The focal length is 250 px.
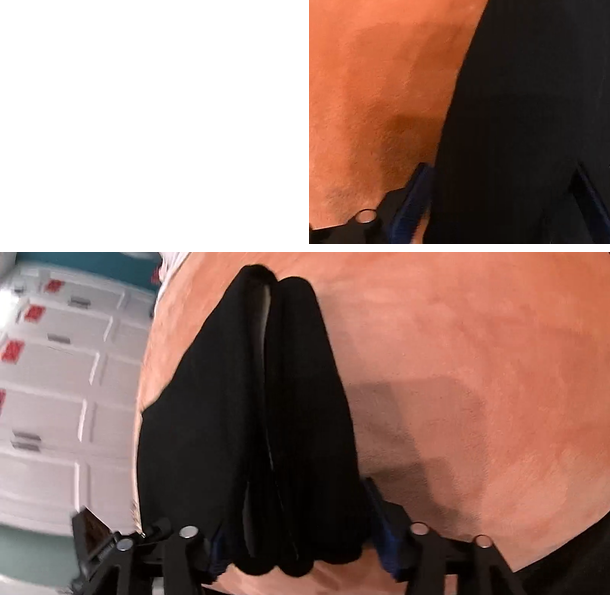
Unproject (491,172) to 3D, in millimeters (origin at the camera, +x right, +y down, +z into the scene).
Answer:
(12, 19, 91)

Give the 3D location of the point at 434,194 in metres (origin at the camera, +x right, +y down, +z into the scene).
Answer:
(-0.011, 0.031, 0.102)

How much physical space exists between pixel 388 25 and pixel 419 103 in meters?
0.04

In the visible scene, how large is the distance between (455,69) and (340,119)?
0.07 metres

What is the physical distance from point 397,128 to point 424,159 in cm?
2.1

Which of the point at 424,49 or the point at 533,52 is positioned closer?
the point at 533,52

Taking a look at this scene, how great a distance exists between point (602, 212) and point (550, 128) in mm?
38

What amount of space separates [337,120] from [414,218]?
59 millimetres

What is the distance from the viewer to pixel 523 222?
8.9cm

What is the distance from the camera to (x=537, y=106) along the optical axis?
92mm

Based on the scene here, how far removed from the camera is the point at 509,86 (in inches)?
3.73

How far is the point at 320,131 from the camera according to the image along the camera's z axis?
10.8 centimetres

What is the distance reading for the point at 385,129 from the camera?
0.12 metres

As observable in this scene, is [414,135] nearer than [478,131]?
No

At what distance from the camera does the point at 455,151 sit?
0.10 m

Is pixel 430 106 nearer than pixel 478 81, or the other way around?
pixel 478 81

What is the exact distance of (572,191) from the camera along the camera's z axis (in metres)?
0.10

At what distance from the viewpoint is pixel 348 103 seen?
0.11m

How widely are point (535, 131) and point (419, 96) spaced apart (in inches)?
2.45

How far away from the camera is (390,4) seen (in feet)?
0.39

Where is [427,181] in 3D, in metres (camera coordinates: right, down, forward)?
(-0.014, 0.025, 0.104)
